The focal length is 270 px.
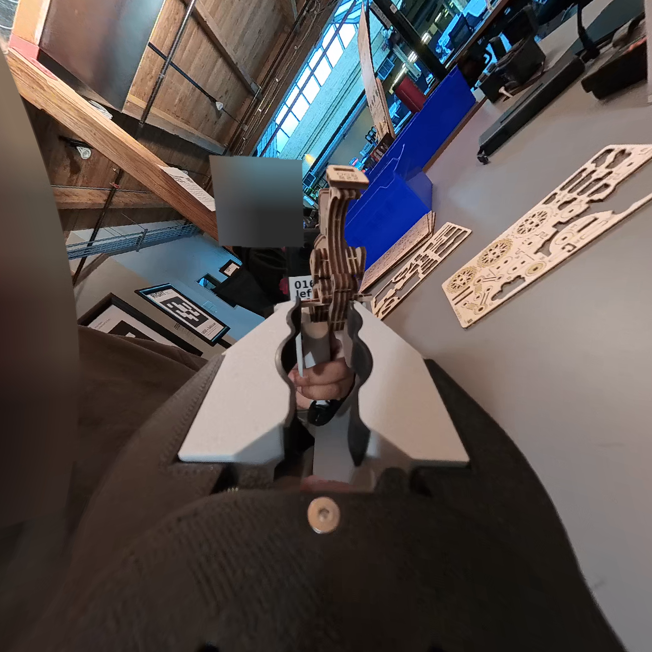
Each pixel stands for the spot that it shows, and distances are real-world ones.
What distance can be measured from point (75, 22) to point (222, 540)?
9.679ft

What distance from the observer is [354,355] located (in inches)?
4.24

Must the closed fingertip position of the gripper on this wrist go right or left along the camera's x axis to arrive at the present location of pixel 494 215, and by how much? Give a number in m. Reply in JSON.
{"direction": "right", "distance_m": 0.192}

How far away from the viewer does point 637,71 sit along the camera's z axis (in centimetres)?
24.2

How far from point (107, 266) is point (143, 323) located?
4.043m

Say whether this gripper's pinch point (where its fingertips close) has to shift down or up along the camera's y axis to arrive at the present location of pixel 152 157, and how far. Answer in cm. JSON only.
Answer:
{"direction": "up", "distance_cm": 114.5}

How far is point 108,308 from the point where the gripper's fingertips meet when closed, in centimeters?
89.8

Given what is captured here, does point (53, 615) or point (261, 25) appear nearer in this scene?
point (53, 615)

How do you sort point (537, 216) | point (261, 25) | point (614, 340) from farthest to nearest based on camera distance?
point (261, 25)
point (537, 216)
point (614, 340)

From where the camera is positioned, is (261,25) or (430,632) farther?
(261,25)

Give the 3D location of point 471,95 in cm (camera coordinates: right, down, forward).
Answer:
(39.5, -62.7, 74.3)

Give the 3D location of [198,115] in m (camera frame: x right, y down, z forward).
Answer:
(-2.127, -3.494, 4.550)

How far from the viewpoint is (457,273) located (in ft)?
0.967

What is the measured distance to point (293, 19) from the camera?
182.42 inches

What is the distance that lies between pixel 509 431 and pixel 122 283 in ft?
15.727

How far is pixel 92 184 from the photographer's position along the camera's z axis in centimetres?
357.1

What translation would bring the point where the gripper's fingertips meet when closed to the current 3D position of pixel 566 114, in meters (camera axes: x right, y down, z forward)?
(0.279, -0.231, 0.164)

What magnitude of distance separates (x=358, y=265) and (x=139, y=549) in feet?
0.443

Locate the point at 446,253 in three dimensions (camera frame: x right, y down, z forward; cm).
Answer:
(15.3, -9.2, 34.7)

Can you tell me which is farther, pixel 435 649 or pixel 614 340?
pixel 614 340

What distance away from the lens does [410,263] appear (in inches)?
16.74

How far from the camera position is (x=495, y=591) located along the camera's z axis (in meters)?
0.041

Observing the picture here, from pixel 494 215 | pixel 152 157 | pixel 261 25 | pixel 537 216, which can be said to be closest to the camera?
pixel 537 216

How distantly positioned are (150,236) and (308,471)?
17.978 feet

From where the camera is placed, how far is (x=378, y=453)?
0.070 meters

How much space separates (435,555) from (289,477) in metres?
0.302

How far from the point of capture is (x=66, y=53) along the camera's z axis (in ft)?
5.719
